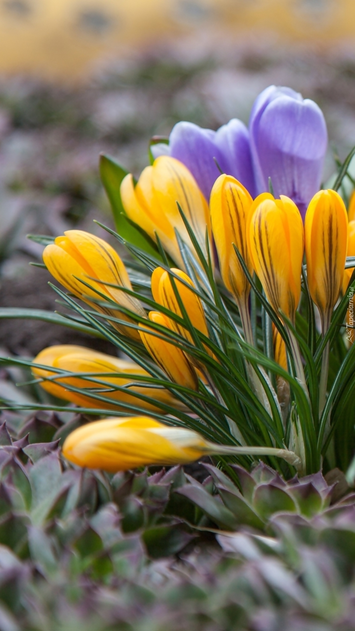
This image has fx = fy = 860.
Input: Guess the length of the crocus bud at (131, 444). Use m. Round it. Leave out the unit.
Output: 0.04
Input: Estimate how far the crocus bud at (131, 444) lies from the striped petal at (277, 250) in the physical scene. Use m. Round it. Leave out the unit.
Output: 0.06
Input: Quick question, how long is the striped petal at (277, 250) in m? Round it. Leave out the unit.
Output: 0.03
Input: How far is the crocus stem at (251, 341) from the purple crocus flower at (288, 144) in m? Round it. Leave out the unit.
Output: 0.07
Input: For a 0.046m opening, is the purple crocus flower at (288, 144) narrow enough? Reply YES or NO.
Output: YES.
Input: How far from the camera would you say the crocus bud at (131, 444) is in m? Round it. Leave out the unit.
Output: 0.21
